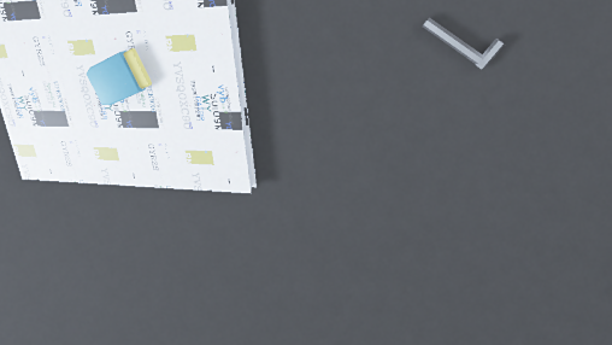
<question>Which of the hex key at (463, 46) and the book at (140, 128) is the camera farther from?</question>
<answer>The book.</answer>
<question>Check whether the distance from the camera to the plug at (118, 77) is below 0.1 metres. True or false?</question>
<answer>false</answer>
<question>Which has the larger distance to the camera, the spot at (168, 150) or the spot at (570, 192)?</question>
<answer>It's the spot at (168, 150).</answer>
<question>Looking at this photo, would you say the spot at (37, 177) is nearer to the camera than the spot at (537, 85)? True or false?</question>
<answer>false</answer>
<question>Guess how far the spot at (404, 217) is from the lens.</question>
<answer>That's 0.334 metres.</answer>
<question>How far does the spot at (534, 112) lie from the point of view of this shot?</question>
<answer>About 0.286 metres.</answer>
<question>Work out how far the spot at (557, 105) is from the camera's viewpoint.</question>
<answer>0.281 metres.</answer>
